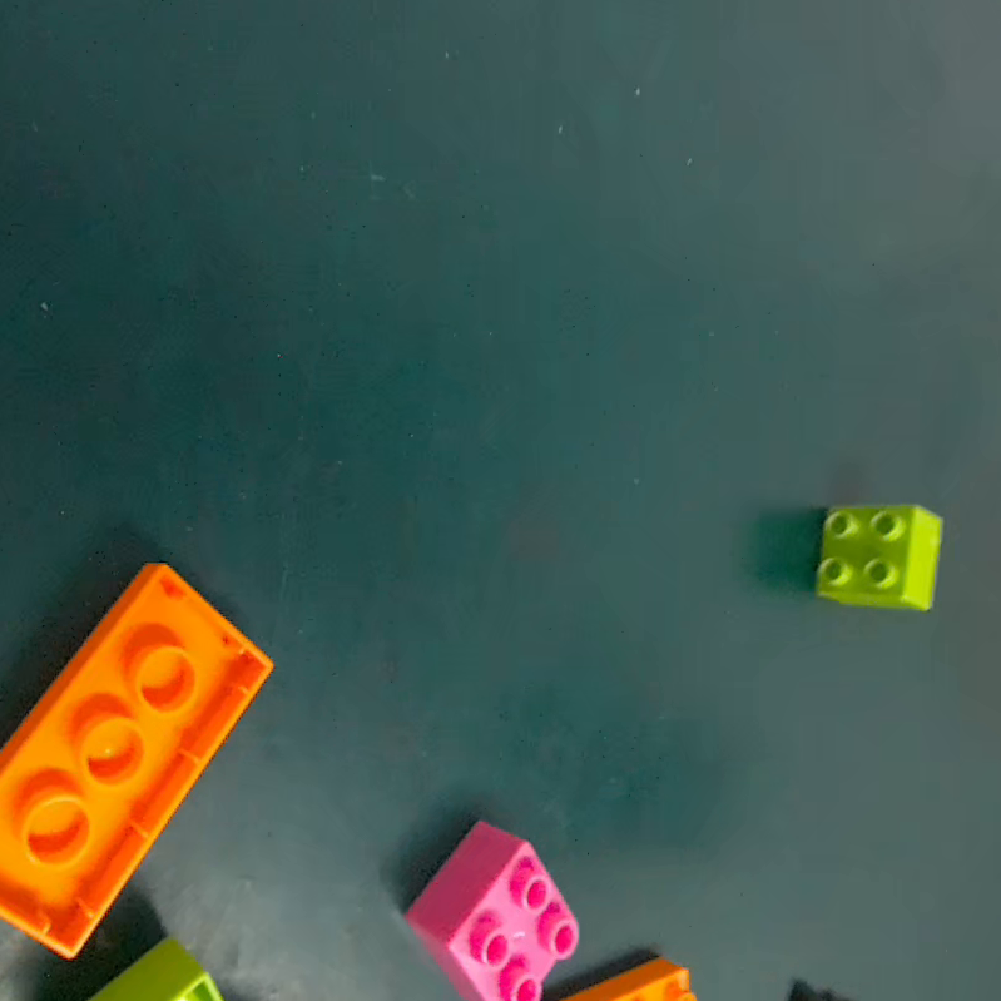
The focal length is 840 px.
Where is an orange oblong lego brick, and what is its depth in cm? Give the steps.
Position in the image: (68, 807)
Opposite edges: (33, 709), (175, 809)
Apparent size = sqrt((175 - 33)^2 + (809 - 709)^2) = 174 px
Actual size ≈ 3.2 cm
Distance from the camera = focal length * actual size / apparent size = 840 * 3.2 / 174 = 15.4 cm
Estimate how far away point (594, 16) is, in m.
0.233
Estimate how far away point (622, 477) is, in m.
0.243
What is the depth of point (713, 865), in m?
0.270
